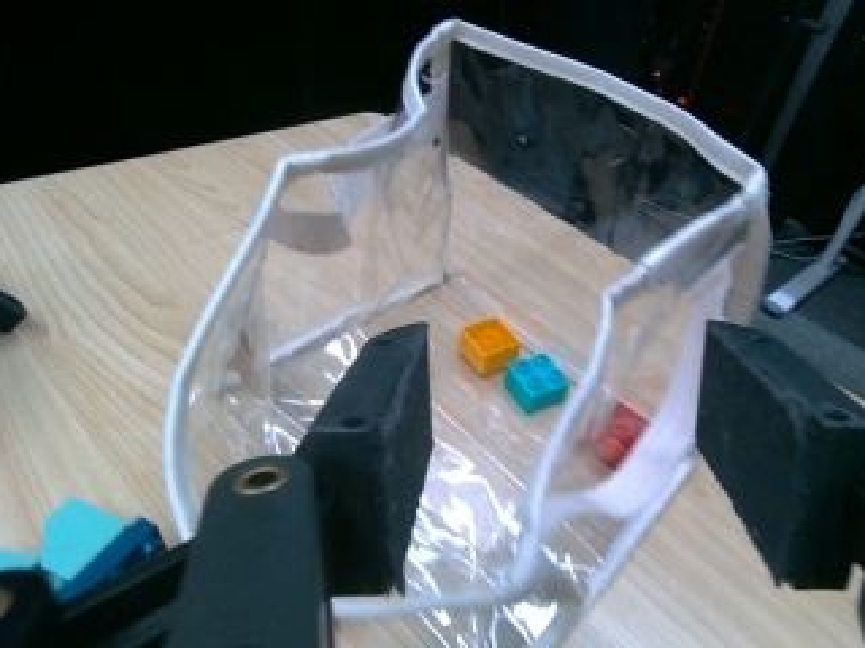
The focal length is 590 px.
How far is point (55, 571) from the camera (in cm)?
23.9
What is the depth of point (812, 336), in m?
1.671
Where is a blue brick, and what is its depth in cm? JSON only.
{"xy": [536, 384], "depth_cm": 38.2}
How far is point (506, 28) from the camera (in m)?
1.551
